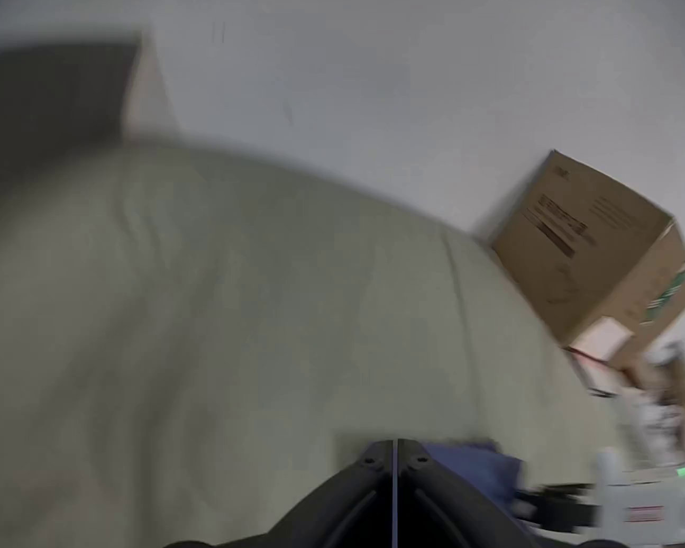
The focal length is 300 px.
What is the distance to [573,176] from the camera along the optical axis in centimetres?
81.8

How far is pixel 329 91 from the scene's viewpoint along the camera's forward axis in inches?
34.04

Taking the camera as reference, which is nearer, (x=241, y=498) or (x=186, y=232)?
(x=241, y=498)

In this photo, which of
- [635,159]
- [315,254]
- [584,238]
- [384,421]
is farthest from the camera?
[635,159]

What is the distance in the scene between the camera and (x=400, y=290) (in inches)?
21.03

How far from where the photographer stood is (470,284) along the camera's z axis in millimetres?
697

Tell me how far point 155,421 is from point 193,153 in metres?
0.76

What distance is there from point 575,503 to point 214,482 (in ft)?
1.12

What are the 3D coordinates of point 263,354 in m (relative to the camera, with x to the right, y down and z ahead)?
(-0.087, 0.084, 0.312)

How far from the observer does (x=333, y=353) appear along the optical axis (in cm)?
35.1

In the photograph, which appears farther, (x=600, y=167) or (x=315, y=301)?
(x=600, y=167)

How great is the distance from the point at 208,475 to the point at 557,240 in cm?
106.6

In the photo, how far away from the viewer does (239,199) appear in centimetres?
59.9

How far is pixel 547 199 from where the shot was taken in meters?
0.92

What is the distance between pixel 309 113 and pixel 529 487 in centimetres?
108.2

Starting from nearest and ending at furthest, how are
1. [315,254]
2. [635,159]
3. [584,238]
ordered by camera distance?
[315,254]
[584,238]
[635,159]

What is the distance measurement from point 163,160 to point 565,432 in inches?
41.93

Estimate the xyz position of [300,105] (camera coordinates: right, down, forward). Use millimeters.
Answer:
(-150, -544, 888)

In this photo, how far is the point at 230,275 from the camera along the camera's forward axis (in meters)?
0.40

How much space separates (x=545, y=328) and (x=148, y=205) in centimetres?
99.5

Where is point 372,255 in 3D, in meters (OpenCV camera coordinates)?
(0.060, -0.038, 0.605)

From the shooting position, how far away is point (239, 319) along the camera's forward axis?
34.1 cm
